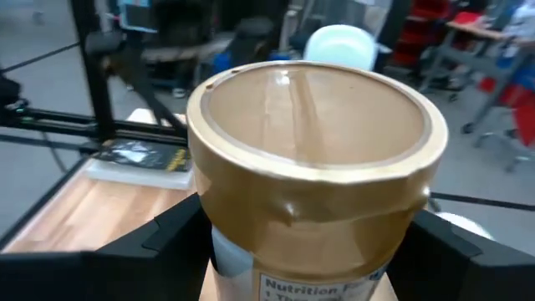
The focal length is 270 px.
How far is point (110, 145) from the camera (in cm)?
64.5
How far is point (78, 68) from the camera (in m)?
2.862
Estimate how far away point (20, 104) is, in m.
0.676
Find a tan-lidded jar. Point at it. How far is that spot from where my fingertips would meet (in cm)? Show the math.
Where the fingertips would meet: pixel (295, 199), depth ~ 10.9 cm
Tan-lidded jar: pixel (328, 130), depth ~ 8.1 cm
Ahead = object depth - fingertip depth = 8.1 - 10.9 = -2.8 cm
Right of the fingertips ~ 0.7 cm
Down from the fingertips ~ -2.6 cm
Straight-line distance = sqrt(ahead**2 + right**2 + down**2) = sqrt((-2.8)**2 + 0.7**2 + (-2.6)**2) = 3.9 cm
